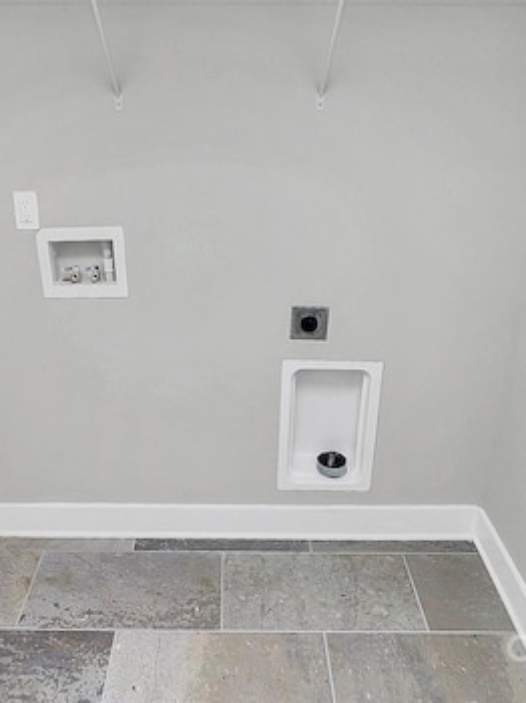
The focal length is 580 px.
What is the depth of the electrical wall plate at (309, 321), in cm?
184.6
